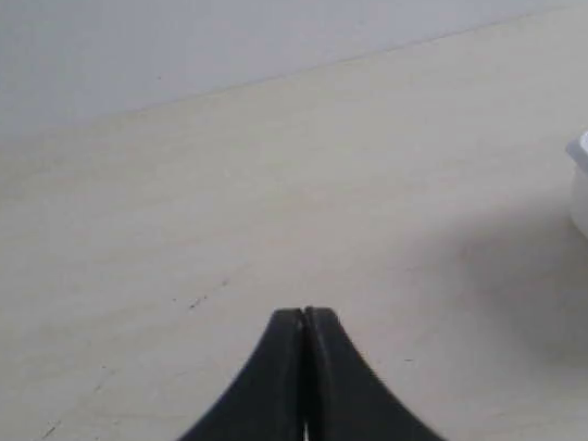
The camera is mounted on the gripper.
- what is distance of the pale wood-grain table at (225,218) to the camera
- Approx. 44.1 cm
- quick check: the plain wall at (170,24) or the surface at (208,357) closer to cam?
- The surface at (208,357)
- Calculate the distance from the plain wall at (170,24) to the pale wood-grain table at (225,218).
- Approx. 26.4 cm
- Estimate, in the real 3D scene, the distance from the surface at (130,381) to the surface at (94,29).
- Approx. 38.9 cm
